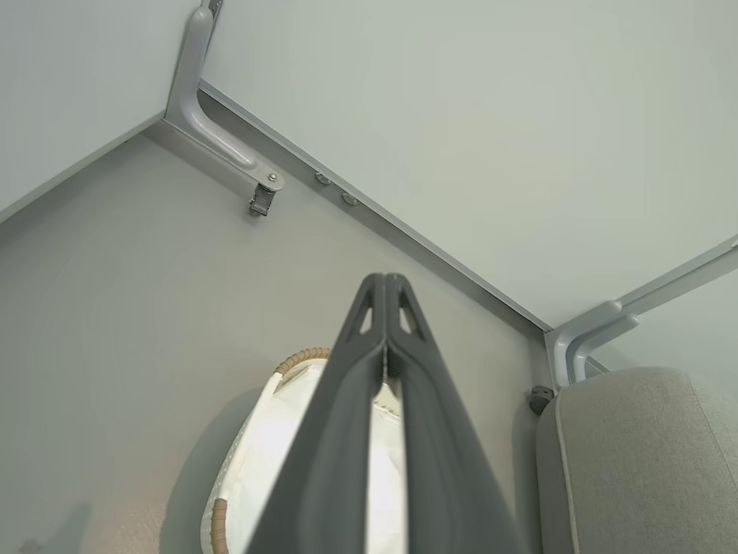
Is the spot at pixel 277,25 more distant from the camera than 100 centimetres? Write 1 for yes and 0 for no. 0
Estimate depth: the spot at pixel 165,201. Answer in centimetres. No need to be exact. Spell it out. fifty-eight centimetres
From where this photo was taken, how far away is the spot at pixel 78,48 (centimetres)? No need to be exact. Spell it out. thirty-three centimetres
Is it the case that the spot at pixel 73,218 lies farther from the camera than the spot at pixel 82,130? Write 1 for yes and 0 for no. 1
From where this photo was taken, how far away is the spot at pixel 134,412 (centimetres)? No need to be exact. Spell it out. forty-two centimetres
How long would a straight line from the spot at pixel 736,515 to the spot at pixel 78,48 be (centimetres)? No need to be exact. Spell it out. eighty-six centimetres
